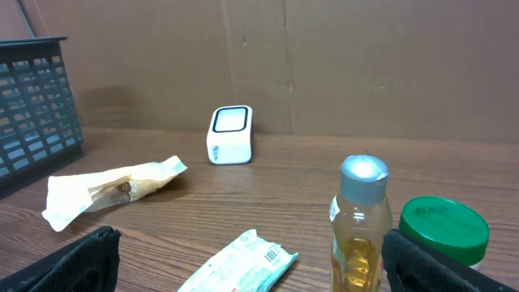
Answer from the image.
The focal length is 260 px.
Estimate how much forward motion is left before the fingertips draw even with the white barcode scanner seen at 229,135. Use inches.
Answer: About 16.3 inches.
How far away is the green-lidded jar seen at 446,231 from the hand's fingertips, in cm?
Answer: Estimated at 20.7 centimeters.
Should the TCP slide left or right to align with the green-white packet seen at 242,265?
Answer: left
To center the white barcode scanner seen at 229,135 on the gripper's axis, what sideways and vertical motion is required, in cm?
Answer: Go 5.8 centimeters to the left and 13.0 centimeters down.
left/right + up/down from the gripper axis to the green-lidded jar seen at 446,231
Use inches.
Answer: The sideways and vertical offset from the gripper's axis to the green-lidded jar seen at 446,231 is 6.3 inches to the right and 3.4 inches down.
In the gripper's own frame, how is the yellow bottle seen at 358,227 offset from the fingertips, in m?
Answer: In gripper coordinates, the offset from the fingertips to the yellow bottle seen at 358,227 is 0.069 meters to the right, 0.055 meters down and 0.069 meters forward.
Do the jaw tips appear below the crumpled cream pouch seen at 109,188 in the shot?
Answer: Yes.
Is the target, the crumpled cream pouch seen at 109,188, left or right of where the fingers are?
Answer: My answer: left.
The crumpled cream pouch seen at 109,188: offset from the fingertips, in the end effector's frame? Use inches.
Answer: The TCP reaches the crumpled cream pouch seen at 109,188 after a tool-frame translation of 9.4 inches to the left, 6.6 inches down and 11.0 inches forward.
